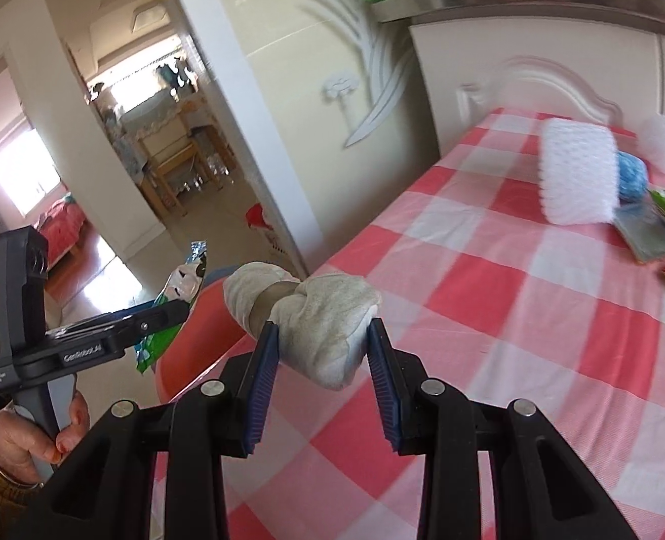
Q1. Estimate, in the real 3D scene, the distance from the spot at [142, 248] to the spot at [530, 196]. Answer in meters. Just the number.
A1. 2.429

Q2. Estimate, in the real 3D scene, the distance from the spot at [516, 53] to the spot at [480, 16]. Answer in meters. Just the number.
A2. 0.073

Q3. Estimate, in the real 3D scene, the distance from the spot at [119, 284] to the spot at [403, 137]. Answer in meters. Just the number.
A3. 2.049

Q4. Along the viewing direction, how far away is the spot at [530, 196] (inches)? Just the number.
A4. 9.1

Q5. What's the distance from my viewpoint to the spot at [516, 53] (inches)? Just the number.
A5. 11.6

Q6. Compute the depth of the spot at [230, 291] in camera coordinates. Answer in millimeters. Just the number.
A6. 159

